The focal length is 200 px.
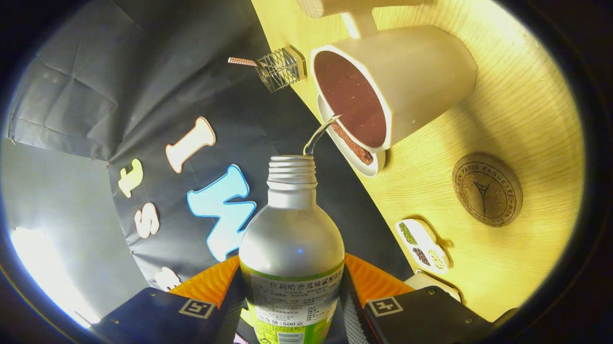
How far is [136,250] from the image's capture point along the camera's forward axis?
0.74 meters

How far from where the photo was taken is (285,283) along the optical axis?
3.44 inches

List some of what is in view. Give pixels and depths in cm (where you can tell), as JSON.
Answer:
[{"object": "small wire basket", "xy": [279, 68]}, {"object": "white stem", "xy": [360, 24]}, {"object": "white saucer", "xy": [351, 148], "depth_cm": 37.8}, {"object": "uncapped plastic bottle", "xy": [292, 252], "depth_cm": 9.1}, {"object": "white cup", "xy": [394, 84], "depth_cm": 7.4}, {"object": "round brown coaster", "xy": [487, 189]}]

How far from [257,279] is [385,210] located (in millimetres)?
402

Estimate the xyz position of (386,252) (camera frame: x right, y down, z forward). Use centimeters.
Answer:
(26.5, 29.9, 57.2)

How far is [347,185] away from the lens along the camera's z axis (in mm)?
628

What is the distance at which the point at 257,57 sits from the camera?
2.458 ft

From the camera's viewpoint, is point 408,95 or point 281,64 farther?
point 281,64

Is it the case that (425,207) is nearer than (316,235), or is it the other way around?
(316,235)

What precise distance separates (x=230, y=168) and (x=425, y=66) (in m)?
0.71

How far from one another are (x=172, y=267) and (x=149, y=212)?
0.33 metres

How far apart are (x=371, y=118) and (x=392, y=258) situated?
2.041 ft

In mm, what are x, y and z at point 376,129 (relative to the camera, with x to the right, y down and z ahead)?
(44, -30, 118)

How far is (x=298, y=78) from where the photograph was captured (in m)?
0.44

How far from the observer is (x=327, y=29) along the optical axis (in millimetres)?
228

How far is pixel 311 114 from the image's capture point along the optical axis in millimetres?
685

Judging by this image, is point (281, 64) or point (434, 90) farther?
point (281, 64)

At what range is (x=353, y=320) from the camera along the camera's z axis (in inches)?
2.70
